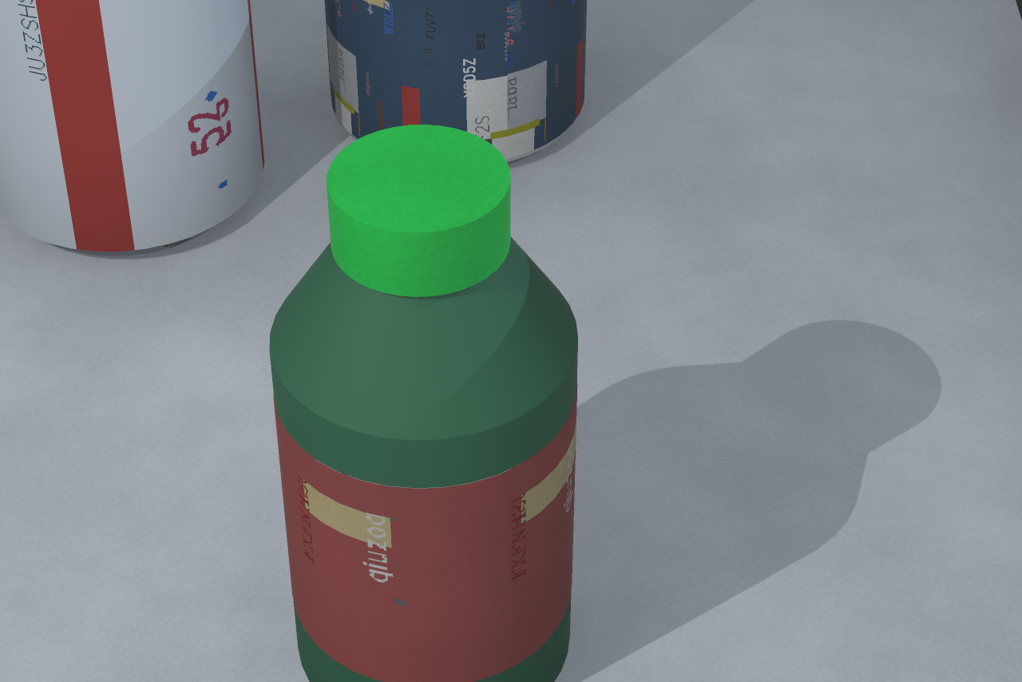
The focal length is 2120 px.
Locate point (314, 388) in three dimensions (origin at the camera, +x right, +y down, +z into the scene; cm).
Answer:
(-3.3, 0.8, 35.2)

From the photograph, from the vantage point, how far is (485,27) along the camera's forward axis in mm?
504

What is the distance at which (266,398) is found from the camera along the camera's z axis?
0.470 meters

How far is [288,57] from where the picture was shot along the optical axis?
575 mm

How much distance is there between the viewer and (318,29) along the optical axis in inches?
23.07

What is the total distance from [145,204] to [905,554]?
191 millimetres

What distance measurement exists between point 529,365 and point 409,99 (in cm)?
17.9

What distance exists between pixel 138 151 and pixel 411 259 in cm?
16.4

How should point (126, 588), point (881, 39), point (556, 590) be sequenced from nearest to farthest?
1. point (556, 590)
2. point (126, 588)
3. point (881, 39)

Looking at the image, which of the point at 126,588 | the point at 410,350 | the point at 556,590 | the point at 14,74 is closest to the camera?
the point at 410,350

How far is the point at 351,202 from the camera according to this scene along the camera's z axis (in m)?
0.341

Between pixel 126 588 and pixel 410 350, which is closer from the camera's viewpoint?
pixel 410 350

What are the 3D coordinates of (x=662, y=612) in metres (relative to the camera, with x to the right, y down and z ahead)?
(0.030, 0.054, 0.421)

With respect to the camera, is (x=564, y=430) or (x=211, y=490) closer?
(x=564, y=430)

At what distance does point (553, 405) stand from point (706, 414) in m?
0.113

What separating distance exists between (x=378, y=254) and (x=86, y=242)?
0.585 ft

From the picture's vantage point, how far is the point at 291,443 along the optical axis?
0.365 metres

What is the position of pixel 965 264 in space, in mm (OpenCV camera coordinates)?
(108, -18, 506)

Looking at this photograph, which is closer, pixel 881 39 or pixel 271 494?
pixel 271 494

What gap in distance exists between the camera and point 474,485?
1.168ft

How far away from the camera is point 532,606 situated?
1.263 ft

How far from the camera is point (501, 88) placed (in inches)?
20.33

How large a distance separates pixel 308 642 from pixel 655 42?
24.2 centimetres
